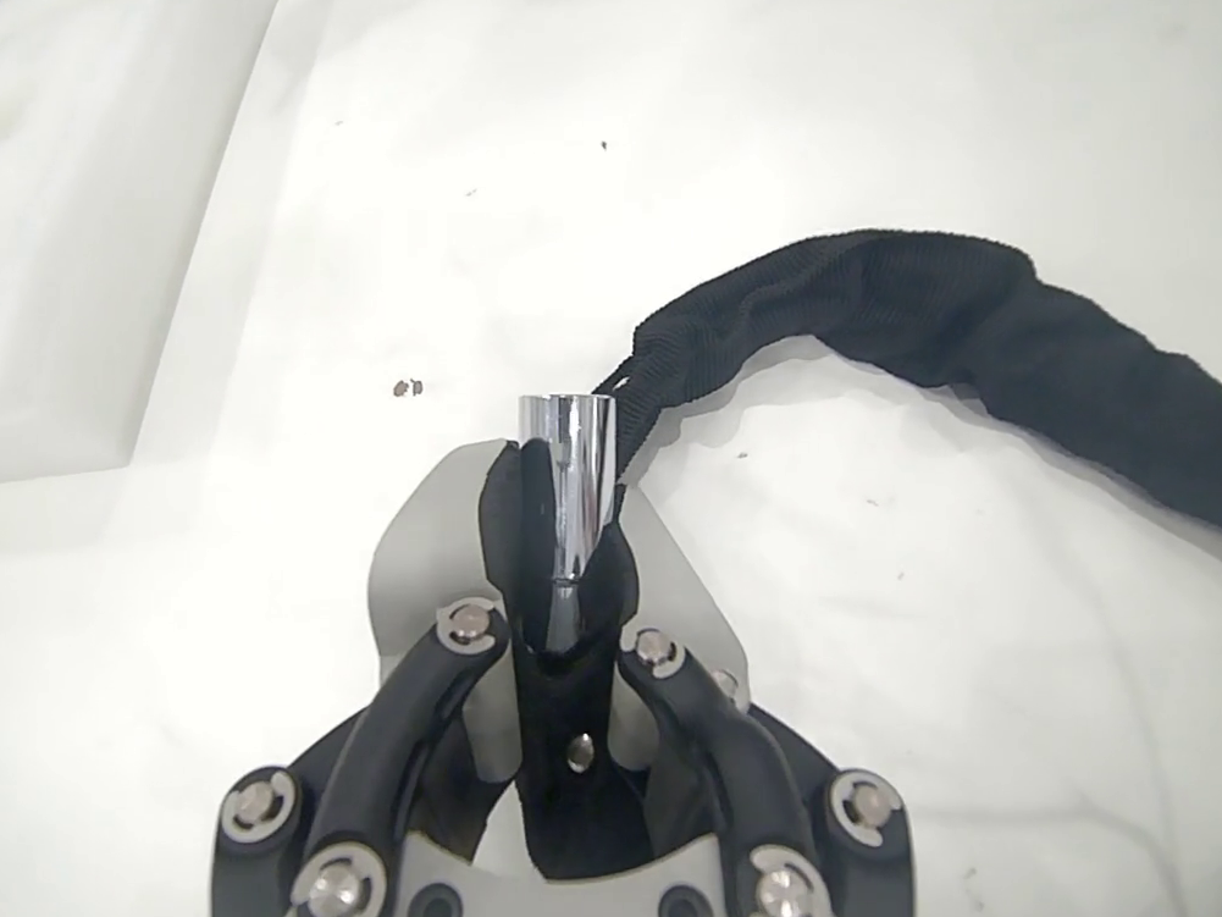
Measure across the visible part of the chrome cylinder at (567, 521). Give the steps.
Physical size ≈ 4.6 cm
Edges: (567, 395), (567, 651)
Size in the image = 651 − 395 = 256 px
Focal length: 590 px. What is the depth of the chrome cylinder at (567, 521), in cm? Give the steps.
Distance = focal length × physical size / size in the image = 590 × 4.6 / 256 = 10.6 cm
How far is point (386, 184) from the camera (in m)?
0.202
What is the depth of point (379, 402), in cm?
16.9
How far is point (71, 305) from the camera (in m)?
0.165
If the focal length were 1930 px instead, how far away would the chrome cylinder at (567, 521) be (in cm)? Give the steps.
Distance = focal length × physical size / size in the image = 1930 × 4.6 / 256 = 34.7 cm
